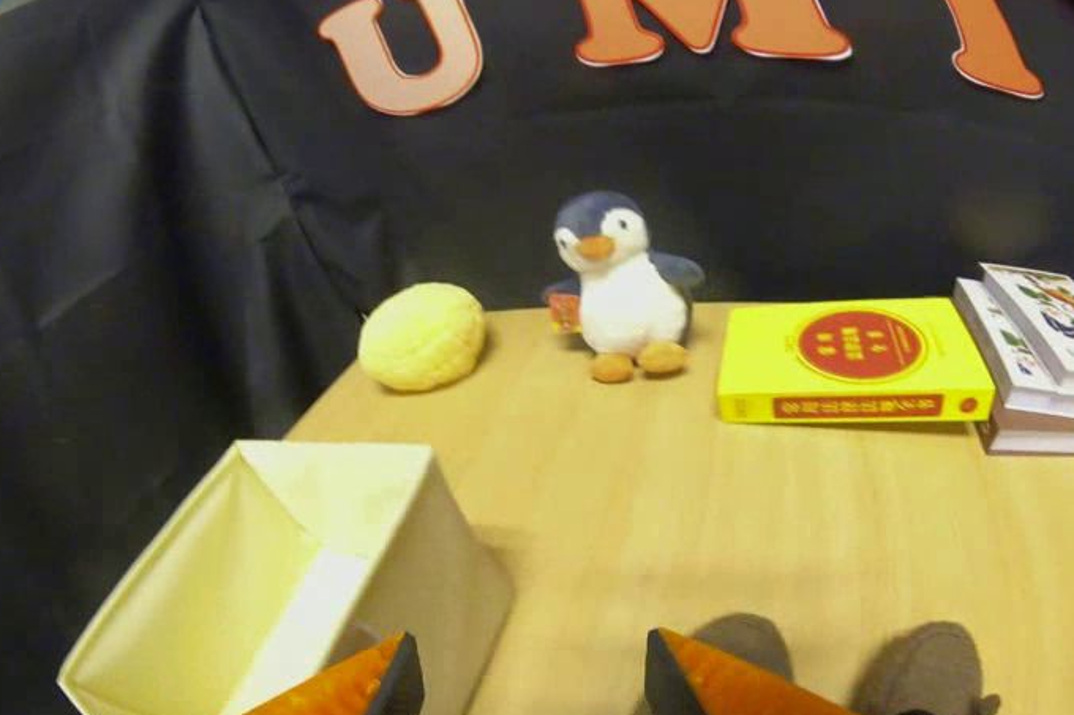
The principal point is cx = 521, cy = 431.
In the camera's frame, with x right, y down, z forward, what is the (x, y, z) position of the yellow book in centimeters?
(30.0, -7.2, 40.2)
Estimate the offset from the camera to the plush penguin in centimeters, expressed along x right, y down, z forward.
(10.3, -17.2, 51.8)
